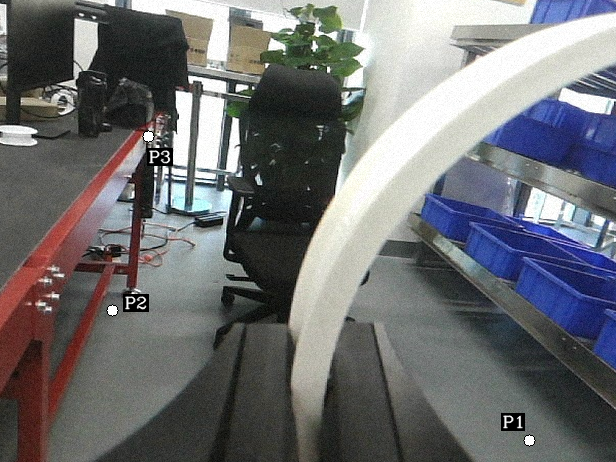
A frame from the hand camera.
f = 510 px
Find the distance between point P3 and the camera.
Approx. 200 cm
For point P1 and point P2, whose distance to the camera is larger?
Point P2
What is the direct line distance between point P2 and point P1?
Approx. 162 cm
